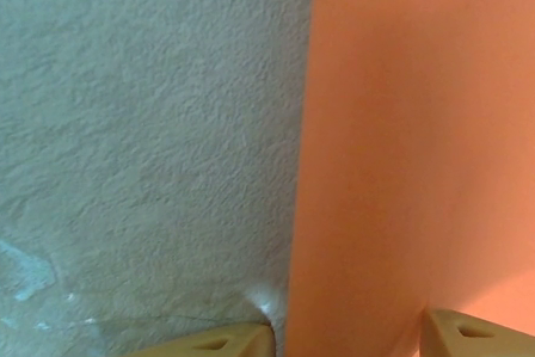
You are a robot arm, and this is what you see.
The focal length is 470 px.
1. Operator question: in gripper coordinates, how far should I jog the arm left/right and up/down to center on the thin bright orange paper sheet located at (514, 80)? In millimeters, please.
right by 30 millimeters, up by 50 millimeters
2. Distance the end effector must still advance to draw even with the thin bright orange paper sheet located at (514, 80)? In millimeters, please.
8 millimeters
